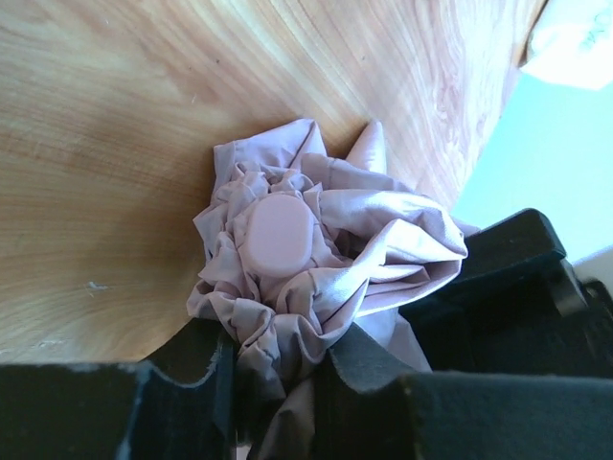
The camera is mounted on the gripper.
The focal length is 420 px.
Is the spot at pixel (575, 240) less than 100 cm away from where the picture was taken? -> Yep.
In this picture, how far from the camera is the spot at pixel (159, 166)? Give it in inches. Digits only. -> 4.3
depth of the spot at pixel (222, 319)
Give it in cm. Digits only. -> 9.5
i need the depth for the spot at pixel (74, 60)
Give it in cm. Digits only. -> 7.9
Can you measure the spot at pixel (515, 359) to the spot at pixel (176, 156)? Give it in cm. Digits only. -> 13.9
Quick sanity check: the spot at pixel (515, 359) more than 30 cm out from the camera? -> Nope.
